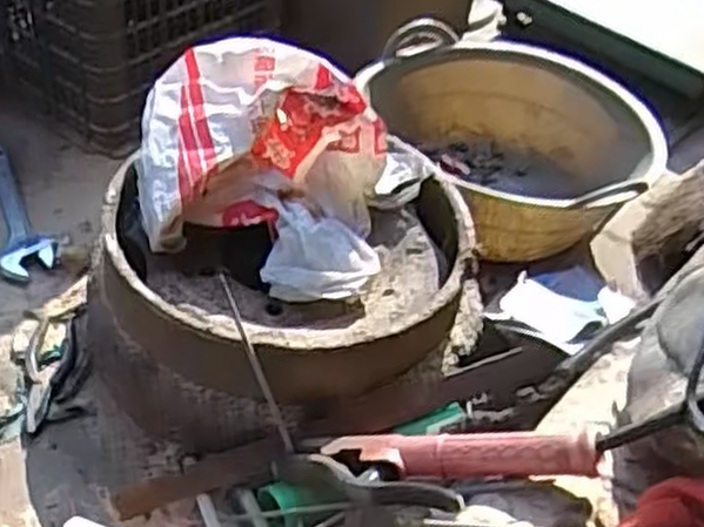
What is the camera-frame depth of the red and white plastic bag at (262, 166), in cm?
93.3
